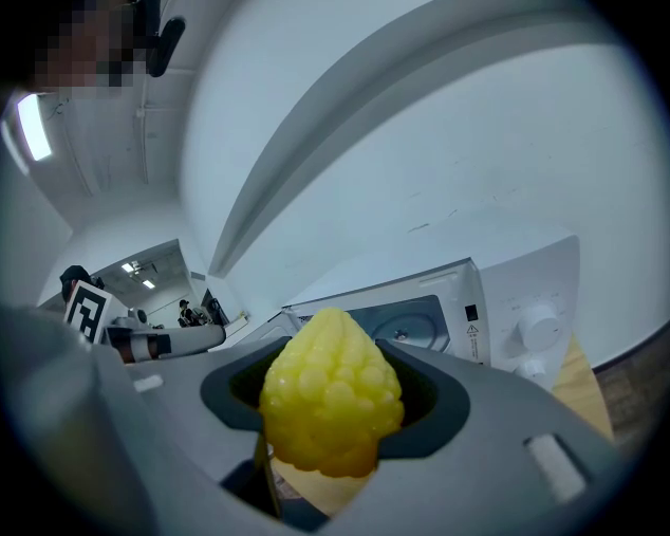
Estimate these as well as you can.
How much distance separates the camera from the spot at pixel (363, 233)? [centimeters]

57.6 cm

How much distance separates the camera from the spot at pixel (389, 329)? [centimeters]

41.4 cm

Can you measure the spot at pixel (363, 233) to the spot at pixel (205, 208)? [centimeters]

130.5 cm

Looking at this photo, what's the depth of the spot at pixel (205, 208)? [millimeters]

1050 mm

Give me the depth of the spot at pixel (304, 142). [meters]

0.551 m

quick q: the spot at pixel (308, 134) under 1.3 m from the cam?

Yes

